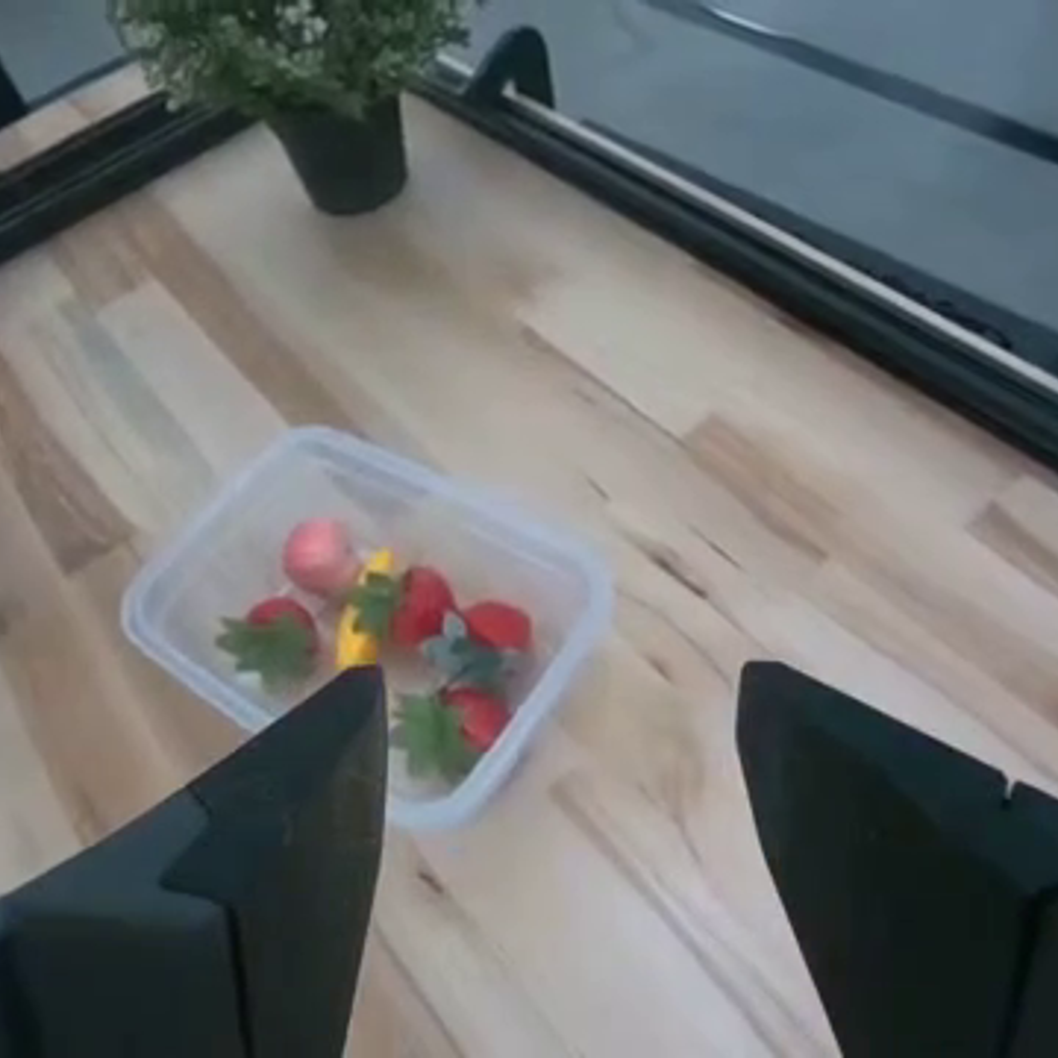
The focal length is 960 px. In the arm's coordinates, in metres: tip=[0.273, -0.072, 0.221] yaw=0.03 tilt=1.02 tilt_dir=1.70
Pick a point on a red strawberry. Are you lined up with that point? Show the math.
Red strawberry: at (480, 706)
Where the gripper would land if lowered vertically: (632, 1052)
Gap right in the picture ≈ -0.045 m
Gap up in the picture ≈ 0.111 m
Picture right, in the arm's axes = (cos(yaw), sin(yaw)) = (cos(0.03), sin(0.03)) = (1.000, 0.030)
Picture up, in the arm's axes = (-sin(yaw), cos(yaw)) = (-0.030, 1.000)
Move = gap right × picture right + gap up × picture up = -0.045 × (1.000, 0.030) + 0.111 × (-0.030, 1.000) = (-0.048, 0.110) m
Target = tip + move = (0.273, -0.072) + (-0.048, 0.110) = (0.225, 0.038) m
Length of the move = √((-0.048)² + 0.110²) = 0.120 m
Lined up (within 0.02 m)? 0.120 ≥ 0.02, so no
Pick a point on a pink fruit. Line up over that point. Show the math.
Pink fruit: at (315, 553)
Where the gripper would land if lowered vertically: (632, 1052)
Gap right in the picture ≈ -0.114 m
Gap up in the picture ≈ 0.187 m
Picture right, in the arm's axes = (cos(yaw), sin(yaw)) = (cos(0.03), sin(0.03)) = (1.000, 0.030)
Picture up, in the arm's axes = (-sin(yaw), cos(yaw)) = (-0.030, 1.000)
Move = gap right × picture right + gap up × picture up = -0.114 × (1.000, 0.030) + 0.187 × (-0.030, 1.000) = (-0.120, 0.184) m
Target = tip + move = (0.273, -0.072) + (-0.120, 0.184) = (0.153, 0.112) m
Length of the move = √((-0.120)² + 0.184²) = 0.220 m
Already lined up (within 0.02 m)? 0.220 ≥ 0.02, so no
